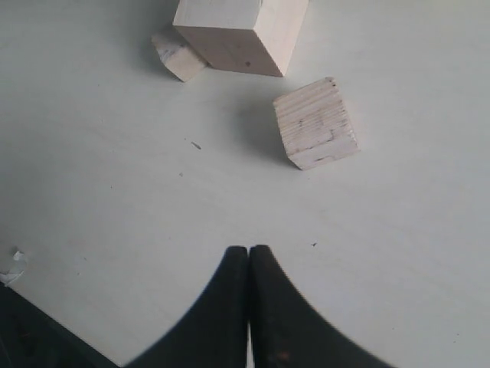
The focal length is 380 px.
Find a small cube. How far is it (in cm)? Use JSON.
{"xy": [317, 133], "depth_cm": 27.9}
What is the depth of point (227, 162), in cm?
36.1
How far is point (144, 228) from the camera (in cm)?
38.1
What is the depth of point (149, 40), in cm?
44.5
